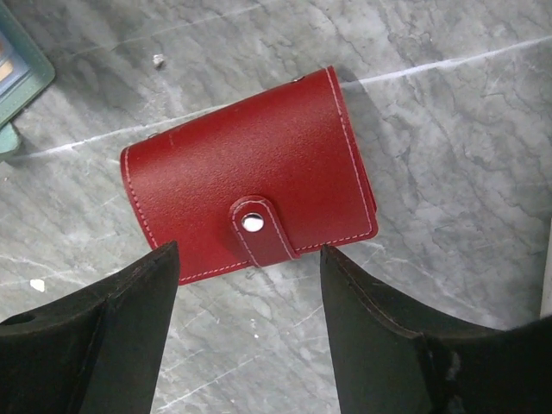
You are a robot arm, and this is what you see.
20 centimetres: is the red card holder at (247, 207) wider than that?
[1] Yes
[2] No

2

